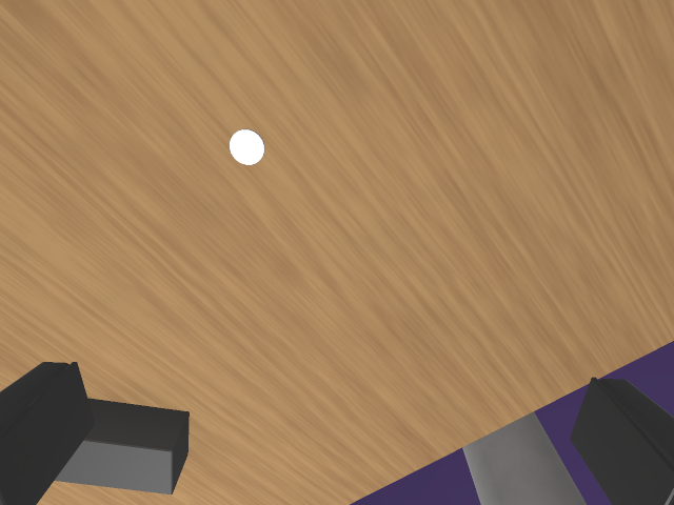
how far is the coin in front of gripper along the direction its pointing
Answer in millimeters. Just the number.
147

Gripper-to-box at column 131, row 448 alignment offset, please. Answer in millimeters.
left 141, down 162

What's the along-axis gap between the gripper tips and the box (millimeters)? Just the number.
122

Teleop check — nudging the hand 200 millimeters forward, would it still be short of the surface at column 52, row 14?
No.

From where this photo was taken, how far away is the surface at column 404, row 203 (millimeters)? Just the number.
223

